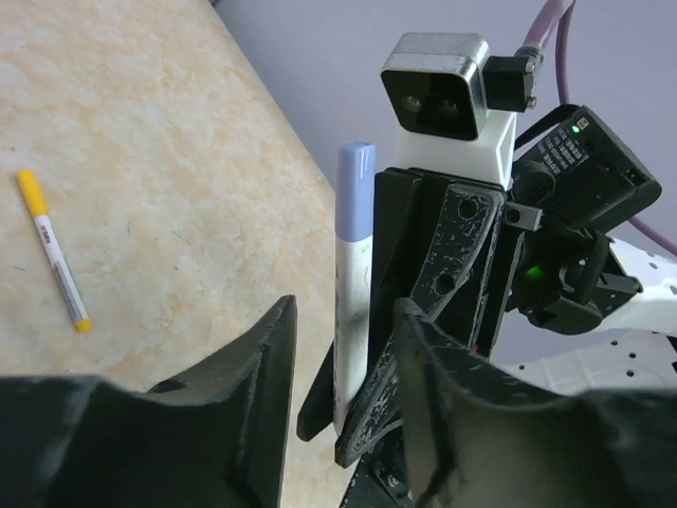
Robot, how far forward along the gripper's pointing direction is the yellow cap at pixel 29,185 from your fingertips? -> Roughly 0.172 m ahead of the tips.
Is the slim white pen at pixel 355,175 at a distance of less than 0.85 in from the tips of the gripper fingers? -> no
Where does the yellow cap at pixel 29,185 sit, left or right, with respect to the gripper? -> Left, judging by the image.
